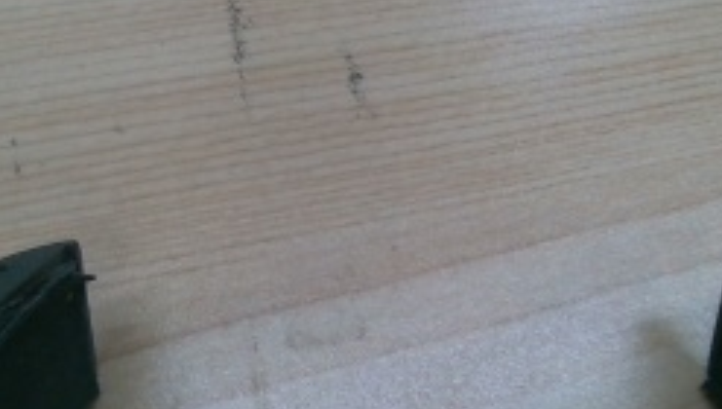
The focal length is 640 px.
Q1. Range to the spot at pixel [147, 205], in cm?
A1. 10.8

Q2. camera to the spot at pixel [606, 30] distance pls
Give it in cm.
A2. 12.9

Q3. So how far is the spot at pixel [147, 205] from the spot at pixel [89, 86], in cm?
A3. 3.0

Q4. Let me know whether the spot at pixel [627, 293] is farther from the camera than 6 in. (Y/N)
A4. N

